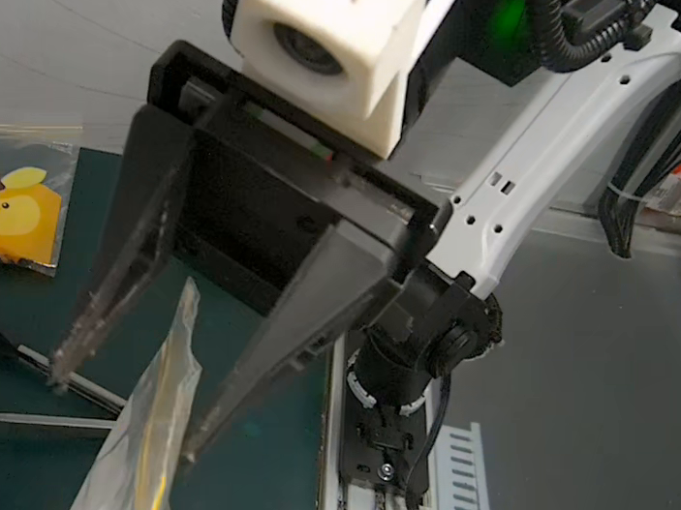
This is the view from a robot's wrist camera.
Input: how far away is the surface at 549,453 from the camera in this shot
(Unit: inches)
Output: About 24.6 inches.
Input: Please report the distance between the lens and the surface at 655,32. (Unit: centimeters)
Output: Looks like 52.3 centimeters.
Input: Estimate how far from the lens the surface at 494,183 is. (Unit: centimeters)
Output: I'd say 53.9 centimeters.
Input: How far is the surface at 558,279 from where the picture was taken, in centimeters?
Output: Estimated at 78.7 centimeters.
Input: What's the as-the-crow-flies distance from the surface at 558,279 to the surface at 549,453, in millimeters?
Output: 213 millimeters or so.
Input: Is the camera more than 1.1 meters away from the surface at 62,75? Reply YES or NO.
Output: NO
